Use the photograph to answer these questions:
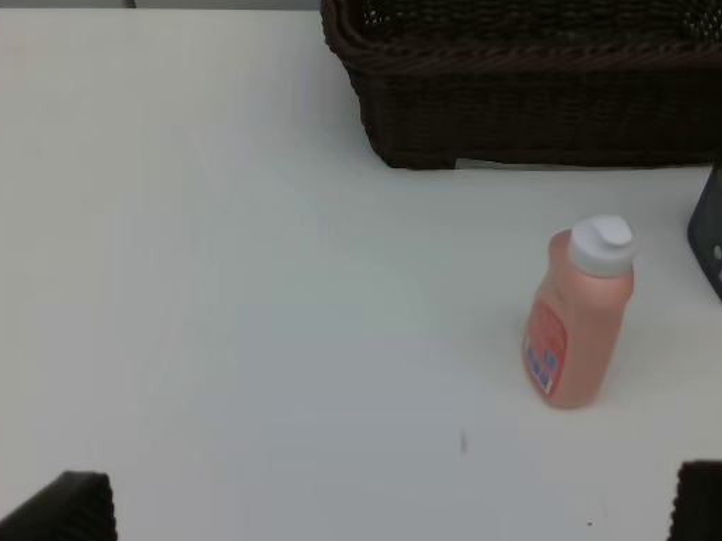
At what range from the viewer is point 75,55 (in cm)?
63.6

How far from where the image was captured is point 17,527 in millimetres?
92

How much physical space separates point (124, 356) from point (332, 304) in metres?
0.117

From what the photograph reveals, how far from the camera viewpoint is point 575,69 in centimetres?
47.1

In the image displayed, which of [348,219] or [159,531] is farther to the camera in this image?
[348,219]

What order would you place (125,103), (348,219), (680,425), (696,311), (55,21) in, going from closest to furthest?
(680,425) < (696,311) < (348,219) < (125,103) < (55,21)

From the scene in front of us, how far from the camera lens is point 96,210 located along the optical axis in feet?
1.738

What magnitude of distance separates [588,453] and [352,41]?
25.8 cm

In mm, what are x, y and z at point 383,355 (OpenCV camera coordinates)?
(12, 46, 461)

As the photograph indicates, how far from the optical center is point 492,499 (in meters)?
0.407

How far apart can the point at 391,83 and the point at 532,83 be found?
0.264 ft

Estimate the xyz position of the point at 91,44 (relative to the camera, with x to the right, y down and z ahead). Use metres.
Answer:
(-0.202, -0.170, 0.645)

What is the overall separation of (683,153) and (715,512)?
0.487m

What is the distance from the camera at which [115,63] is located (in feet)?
2.067

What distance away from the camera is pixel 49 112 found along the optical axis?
591 millimetres

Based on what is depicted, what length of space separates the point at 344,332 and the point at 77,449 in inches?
5.86

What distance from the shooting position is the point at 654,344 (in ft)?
1.541

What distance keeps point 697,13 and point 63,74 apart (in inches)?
18.78

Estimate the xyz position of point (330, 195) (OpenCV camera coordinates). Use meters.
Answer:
(-0.020, -0.048, 0.543)

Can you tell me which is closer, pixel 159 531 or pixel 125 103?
pixel 159 531

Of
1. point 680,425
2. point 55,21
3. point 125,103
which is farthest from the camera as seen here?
point 55,21

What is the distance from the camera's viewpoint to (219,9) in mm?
724

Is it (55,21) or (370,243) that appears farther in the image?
(55,21)
